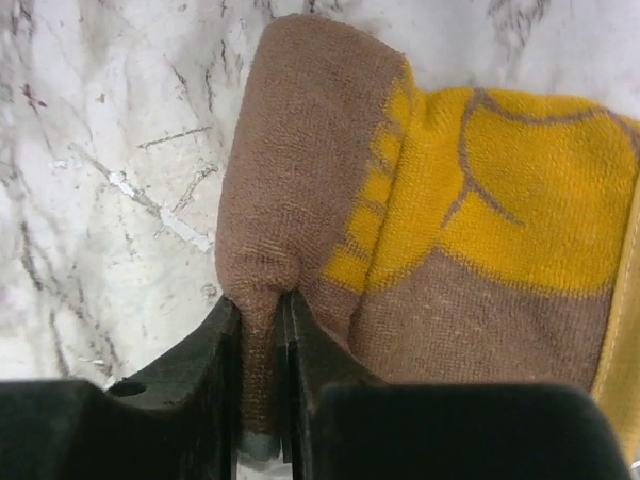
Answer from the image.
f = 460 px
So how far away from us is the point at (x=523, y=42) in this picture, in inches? about 7.0 inches
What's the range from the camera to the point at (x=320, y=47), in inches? about 5.8 inches
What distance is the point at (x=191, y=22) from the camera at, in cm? about 18.7 centimeters
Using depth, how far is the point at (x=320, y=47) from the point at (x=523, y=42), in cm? about 8.3 centimeters
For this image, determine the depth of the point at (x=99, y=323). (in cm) about 18.6 centimeters
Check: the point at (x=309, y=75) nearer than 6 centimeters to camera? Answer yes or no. no
